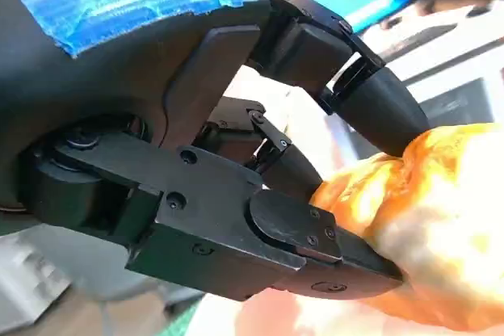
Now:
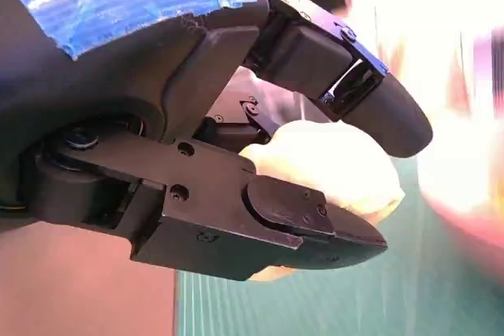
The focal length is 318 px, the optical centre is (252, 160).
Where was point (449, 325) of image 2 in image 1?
out of view
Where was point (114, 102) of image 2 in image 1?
on the gripper
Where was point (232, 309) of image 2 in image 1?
out of view
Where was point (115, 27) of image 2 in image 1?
moved
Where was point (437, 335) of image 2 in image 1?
out of view
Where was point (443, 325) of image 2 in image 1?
out of view
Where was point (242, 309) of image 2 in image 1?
out of view
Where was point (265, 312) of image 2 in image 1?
out of view
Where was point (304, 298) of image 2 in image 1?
out of view
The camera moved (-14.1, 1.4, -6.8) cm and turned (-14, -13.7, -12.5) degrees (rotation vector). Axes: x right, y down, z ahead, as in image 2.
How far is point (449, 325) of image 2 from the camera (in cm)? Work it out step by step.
In image 1: out of view, so can't triangulate
Depth by eye ≈ 25.9 cm
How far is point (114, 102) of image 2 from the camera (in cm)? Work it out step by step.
In image 1: it moves with the camera, so can't triangulate
Depth by eye ≈ 6.1 cm
